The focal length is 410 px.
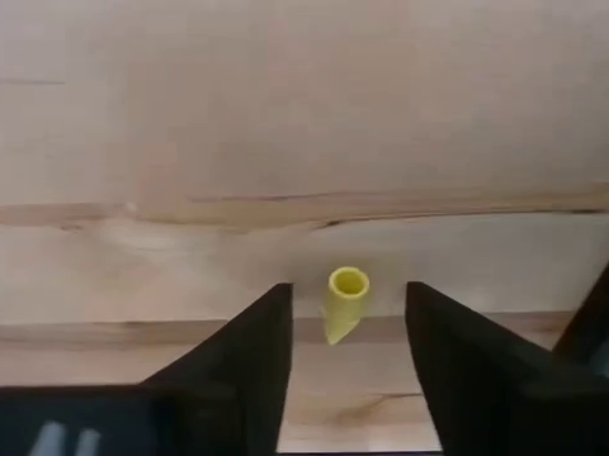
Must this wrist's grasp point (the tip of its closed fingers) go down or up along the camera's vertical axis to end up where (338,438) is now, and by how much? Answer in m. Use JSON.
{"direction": "down", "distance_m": 0.071}

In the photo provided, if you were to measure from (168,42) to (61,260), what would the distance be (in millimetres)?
72

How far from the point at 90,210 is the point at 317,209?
0.187ft

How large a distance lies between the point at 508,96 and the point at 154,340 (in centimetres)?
12.5

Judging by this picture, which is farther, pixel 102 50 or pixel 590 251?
pixel 590 251

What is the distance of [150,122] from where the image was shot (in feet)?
0.285

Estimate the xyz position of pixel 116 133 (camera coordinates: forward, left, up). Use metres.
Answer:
(0.089, 0.041, 0.020)

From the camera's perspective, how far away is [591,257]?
0.103 metres

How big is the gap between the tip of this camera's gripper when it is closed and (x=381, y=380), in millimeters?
56

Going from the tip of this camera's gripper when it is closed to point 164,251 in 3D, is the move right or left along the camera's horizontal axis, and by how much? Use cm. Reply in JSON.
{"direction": "left", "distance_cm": 5.1}

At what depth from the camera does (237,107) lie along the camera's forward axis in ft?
0.274

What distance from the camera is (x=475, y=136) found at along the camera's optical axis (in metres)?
0.084

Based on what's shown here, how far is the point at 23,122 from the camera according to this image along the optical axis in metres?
0.088

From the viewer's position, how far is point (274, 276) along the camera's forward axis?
115 mm

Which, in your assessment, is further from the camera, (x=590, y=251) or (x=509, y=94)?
(x=590, y=251)

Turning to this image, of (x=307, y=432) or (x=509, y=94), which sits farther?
(x=307, y=432)

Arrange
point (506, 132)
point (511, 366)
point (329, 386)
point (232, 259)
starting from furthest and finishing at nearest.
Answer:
1. point (329, 386)
2. point (232, 259)
3. point (506, 132)
4. point (511, 366)

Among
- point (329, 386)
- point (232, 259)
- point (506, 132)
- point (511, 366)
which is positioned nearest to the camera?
point (511, 366)

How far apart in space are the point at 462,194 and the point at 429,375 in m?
0.042

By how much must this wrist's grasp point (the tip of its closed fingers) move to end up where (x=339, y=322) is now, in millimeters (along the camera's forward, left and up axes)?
(8, 4, -9)

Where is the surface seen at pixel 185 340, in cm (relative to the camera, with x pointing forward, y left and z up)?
(13.5, 3.9, -3.7)

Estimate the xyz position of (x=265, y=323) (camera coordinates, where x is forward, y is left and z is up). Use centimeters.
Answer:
(7.8, 0.7, -1.8)

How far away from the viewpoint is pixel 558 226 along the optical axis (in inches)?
3.79

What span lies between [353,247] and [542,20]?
0.062m

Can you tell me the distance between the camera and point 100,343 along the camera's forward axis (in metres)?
0.141

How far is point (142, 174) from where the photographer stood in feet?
0.314

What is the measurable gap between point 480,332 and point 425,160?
0.124 feet
